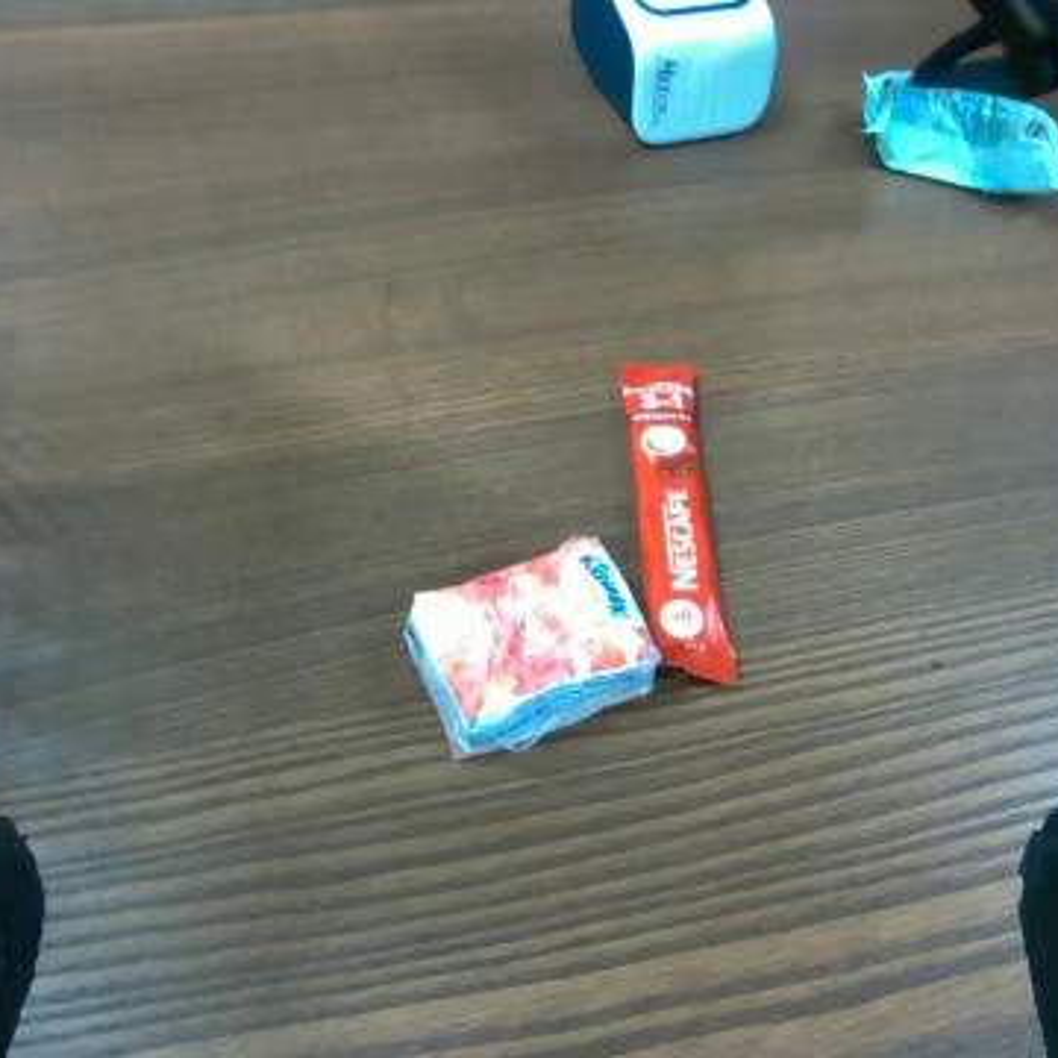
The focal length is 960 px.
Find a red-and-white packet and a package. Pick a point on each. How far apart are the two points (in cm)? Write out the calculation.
Red-and-white packet: pixel (659, 383), depth ≈ 40.7 cm
Package: pixel (527, 642), depth ≈ 30.4 cm
Difference across the image ≈ 11.3 cm
Depth difference = 40.7 - 30.4 = 10.3 cm
Straight-line distance = √(difference across the image² + depth difference²) = √(11.3² + 10.3²) = 15.3 cm
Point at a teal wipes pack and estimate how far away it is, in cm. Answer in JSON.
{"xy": [965, 136], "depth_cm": 52.3}
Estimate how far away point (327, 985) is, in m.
0.266
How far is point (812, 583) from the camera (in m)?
0.361
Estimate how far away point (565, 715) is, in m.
0.307
